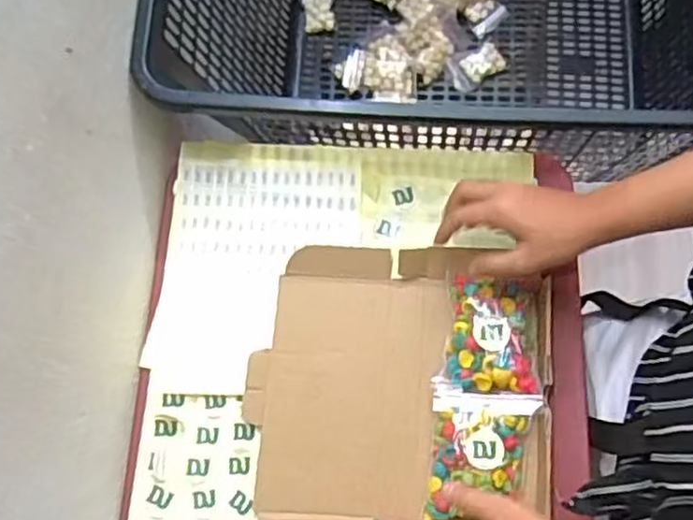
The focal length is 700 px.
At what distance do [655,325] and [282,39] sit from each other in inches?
23.08

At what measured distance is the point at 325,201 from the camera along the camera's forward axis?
0.641m

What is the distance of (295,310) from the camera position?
24.46 inches

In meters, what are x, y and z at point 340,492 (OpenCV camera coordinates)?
(-0.002, 0.187, 0.570)

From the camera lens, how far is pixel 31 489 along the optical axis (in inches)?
17.84

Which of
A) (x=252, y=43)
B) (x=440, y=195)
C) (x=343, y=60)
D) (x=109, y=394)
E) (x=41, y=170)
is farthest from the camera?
(x=343, y=60)

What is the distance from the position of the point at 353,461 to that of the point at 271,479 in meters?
0.067

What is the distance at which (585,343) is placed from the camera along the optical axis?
606 mm

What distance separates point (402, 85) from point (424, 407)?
442mm

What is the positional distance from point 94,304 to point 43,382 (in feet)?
0.250

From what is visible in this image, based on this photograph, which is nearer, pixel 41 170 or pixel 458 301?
pixel 41 170

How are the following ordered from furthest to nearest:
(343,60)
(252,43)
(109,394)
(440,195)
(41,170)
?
(343,60)
(252,43)
(440,195)
(109,394)
(41,170)

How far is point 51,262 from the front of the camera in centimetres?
46.8

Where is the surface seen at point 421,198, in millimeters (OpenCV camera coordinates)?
(71, -56, 638)

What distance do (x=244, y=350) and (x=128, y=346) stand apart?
93mm

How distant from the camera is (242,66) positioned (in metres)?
0.778

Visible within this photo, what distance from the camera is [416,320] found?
60.6 cm

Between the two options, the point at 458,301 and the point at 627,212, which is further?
the point at 458,301

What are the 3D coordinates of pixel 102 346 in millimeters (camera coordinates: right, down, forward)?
(-178, 64, 540)

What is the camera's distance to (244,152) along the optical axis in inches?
25.77

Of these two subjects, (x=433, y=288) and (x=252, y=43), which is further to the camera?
(x=252, y=43)

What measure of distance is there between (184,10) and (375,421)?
404 mm

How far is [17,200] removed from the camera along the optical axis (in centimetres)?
43.3
